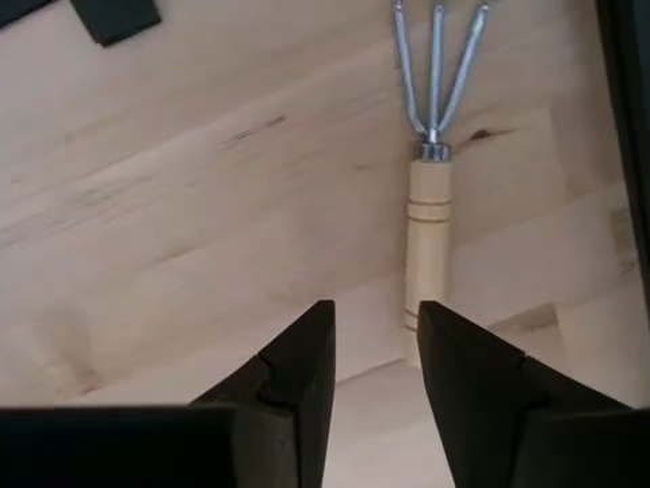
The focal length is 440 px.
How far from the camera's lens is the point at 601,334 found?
217 millimetres

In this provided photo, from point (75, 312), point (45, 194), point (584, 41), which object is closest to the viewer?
point (584, 41)

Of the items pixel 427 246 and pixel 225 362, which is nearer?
pixel 427 246

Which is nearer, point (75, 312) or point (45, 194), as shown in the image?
point (45, 194)

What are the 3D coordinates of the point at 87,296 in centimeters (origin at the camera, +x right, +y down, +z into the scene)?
(-11.2, 2.5, 20.9)

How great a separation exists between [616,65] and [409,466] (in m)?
0.22

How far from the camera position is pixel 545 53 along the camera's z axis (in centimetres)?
17.1

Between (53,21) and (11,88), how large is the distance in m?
0.03

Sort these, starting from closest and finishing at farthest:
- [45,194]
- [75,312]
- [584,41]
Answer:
[584,41] → [45,194] → [75,312]

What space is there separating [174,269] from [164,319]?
27 millimetres

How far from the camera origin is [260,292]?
0.682 ft

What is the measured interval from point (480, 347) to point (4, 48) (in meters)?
0.20

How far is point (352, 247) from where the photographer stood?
7.88 inches

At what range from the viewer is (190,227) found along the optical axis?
0.20 meters

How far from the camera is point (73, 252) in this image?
0.659 ft

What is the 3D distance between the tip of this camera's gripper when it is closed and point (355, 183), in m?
0.09

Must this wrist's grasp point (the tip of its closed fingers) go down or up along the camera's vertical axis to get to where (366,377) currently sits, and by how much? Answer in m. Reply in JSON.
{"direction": "down", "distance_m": 0.049}

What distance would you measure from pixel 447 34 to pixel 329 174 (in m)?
0.07

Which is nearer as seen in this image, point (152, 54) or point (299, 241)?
point (152, 54)

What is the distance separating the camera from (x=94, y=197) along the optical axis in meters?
0.19

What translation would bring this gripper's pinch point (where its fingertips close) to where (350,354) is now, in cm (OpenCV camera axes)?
(-0.1, 3.6, 11.1)

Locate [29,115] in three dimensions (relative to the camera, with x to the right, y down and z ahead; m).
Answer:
(-0.120, -0.052, 0.180)

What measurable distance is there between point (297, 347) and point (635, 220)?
188mm

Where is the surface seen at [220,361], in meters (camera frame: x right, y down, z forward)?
(-0.053, 0.059, 0.221)

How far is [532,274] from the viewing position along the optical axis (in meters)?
0.20

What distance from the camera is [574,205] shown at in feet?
0.63

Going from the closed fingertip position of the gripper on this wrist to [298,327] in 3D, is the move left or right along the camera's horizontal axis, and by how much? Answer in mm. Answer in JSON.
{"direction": "left", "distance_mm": 19}
